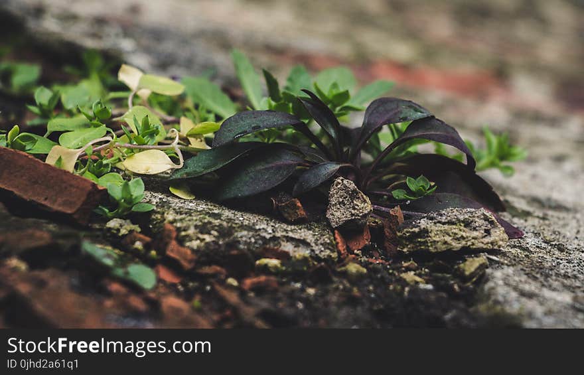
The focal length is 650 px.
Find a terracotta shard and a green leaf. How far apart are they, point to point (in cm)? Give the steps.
Terracotta shard: at (392, 229), depth: about 32.0 cm
Green leaf: at (213, 159), depth: about 32.3 cm
Gap in the image plane: about 9.6 cm
Depth gap = 32.3 - 32.0 = 0.3 cm
Distance = sqrt(gap in the image plane^2 + depth gap^2) = sqrt(9.6^2 + 0.3^2) = 9.6 cm
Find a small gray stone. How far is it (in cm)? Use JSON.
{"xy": [452, 231], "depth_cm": 31.1}
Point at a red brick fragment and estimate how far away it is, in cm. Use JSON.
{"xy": [260, 283], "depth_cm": 28.5}
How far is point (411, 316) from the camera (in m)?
0.284
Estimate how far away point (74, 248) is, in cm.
27.7
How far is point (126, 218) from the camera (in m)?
0.309
